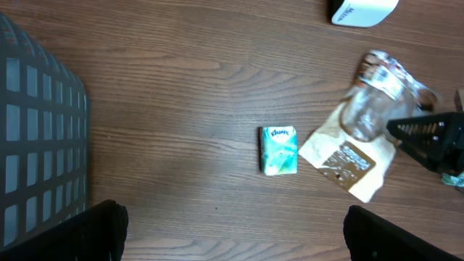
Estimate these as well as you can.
Can I get the width of the teal packet at (279, 146), in mm?
Answer:
54 mm
distance from camera to the teal packet at (279, 146), in mm?
Answer:
355 mm
